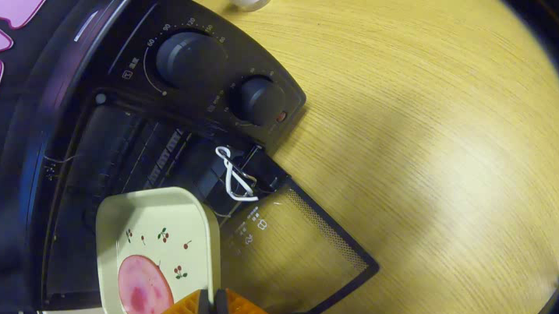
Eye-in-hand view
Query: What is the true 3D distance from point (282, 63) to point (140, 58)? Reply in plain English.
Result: My estimate is 0.201 m.
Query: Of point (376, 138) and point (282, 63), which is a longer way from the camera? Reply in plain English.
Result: Point (282, 63).
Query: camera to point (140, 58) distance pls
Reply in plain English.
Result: I'd say 0.103 m.
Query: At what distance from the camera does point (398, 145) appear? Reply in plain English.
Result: Roughly 0.199 m from the viewpoint.
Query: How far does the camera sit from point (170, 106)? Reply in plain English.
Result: Depth: 0.131 m.
